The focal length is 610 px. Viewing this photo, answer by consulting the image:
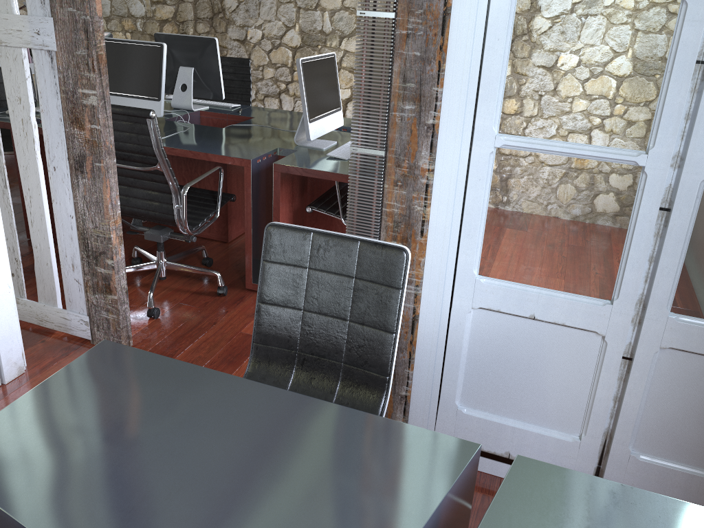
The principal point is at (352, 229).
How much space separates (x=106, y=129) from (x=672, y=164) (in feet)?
6.43

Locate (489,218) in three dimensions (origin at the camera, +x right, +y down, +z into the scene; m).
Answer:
(0.42, -0.03, 1.84)

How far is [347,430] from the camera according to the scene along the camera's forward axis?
1.31m

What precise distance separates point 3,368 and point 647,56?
2514mm

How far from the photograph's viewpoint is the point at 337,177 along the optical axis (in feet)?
9.55

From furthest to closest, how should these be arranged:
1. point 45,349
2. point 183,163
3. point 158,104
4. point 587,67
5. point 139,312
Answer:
point 183,163
point 158,104
point 139,312
point 45,349
point 587,67

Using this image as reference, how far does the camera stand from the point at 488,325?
1957 mm

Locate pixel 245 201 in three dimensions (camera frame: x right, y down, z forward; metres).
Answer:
(-0.55, -0.15, 3.14)

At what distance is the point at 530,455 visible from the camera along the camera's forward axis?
6.70 feet

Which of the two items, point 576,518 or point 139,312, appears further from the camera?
point 139,312

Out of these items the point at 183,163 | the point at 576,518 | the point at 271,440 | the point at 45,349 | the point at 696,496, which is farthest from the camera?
the point at 183,163

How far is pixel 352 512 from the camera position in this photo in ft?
3.63

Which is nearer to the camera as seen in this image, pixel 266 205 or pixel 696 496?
pixel 696 496

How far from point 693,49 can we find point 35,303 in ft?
8.99

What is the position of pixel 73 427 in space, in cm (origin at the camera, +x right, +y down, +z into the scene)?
(-59, 41, 128)

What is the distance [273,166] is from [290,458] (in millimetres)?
1966

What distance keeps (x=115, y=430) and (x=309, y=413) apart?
0.41 meters

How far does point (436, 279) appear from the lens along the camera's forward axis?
1.95 metres

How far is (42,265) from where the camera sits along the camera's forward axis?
2700mm

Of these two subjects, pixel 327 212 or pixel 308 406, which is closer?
pixel 308 406

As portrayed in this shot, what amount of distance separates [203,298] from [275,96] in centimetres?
250

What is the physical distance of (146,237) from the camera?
3.13 meters

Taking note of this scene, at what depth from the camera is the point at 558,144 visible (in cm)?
169
